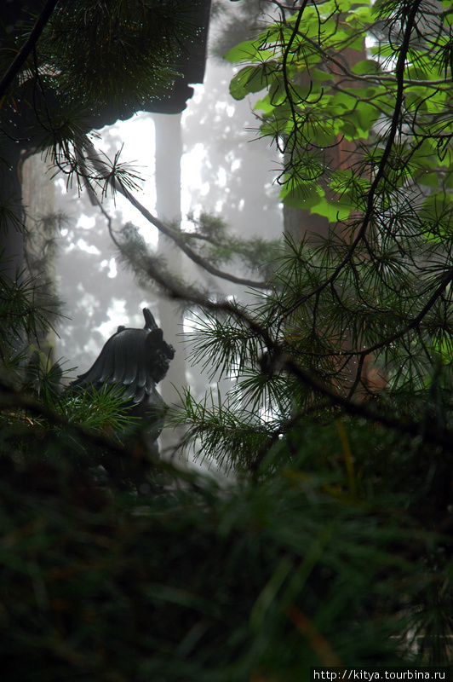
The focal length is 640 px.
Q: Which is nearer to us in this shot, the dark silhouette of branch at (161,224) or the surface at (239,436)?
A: the surface at (239,436)
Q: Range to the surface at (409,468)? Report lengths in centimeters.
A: ~65.8 centimeters
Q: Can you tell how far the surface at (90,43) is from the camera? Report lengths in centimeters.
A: ~97.7 centimeters
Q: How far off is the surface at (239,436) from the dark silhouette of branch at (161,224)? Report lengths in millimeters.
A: ~1468 millimeters
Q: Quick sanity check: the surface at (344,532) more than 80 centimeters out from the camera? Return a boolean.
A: false
